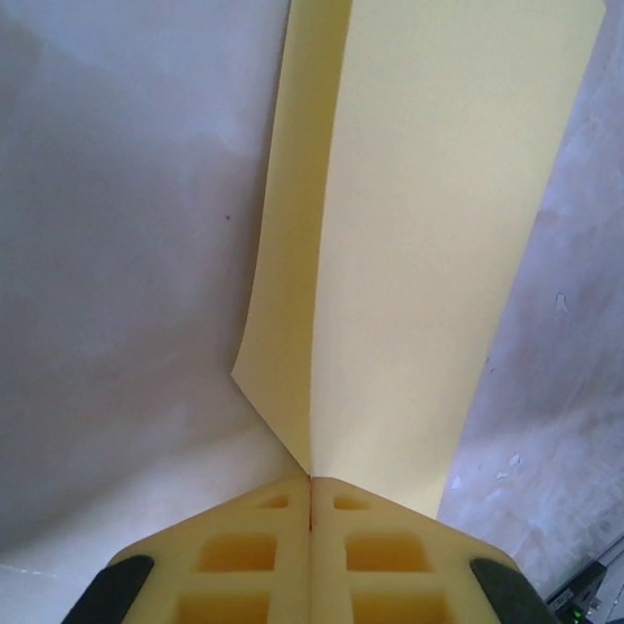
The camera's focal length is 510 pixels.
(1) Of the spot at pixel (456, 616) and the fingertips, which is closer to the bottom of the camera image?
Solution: The spot at pixel (456, 616) is nearer the bottom of the camera image than the fingertips.
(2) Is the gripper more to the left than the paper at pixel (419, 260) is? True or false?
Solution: True
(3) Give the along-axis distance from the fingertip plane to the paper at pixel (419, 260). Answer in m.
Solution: 0.049 m from the fingertips.
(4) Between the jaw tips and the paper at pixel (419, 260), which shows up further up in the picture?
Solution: The paper at pixel (419, 260) is further up in the picture.
